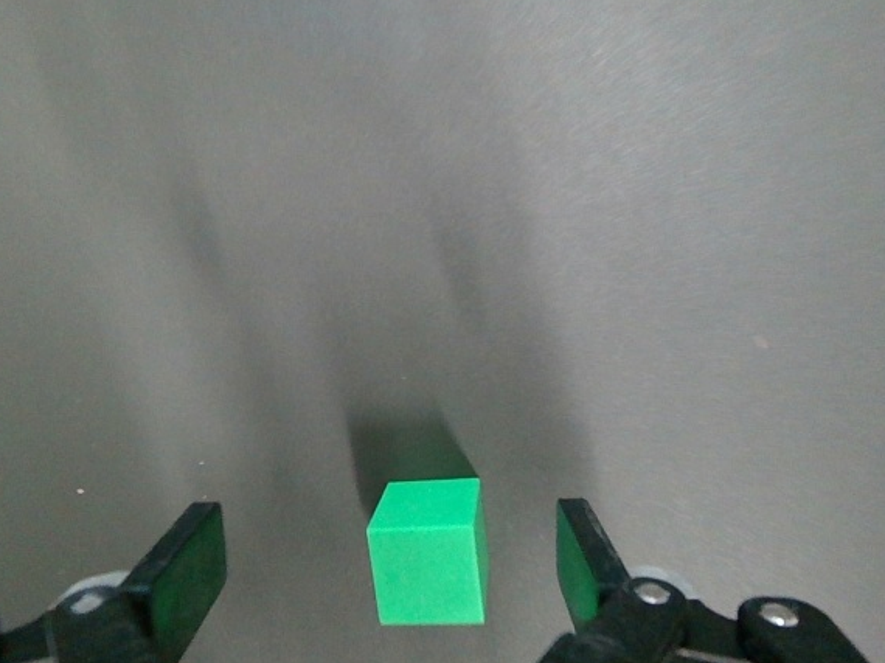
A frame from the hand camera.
Question: Check whether the end effector's approach axis comes within 9 millimetres of the green cube at [427, 551]. Reply YES or NO.
Answer: NO.

Question: Checking: how far is the green cube at [427, 551] from my camera right now? No need to be exact.
Answer: Somewhere near 196 millimetres.

